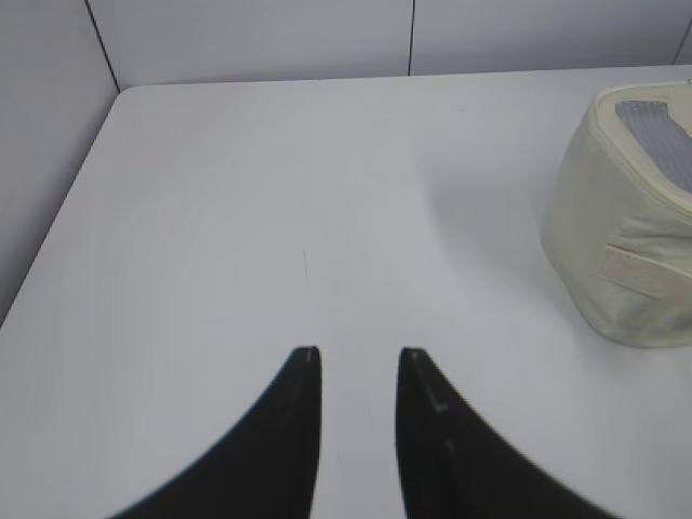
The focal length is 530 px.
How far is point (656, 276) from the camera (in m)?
0.356
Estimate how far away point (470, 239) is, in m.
0.512
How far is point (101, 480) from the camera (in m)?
0.361
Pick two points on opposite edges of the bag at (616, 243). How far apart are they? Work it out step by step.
Actual size: about 19.5 cm
Edge pixels: (616, 88), (616, 342)
Apparent size = 342 - 88 = 254 px
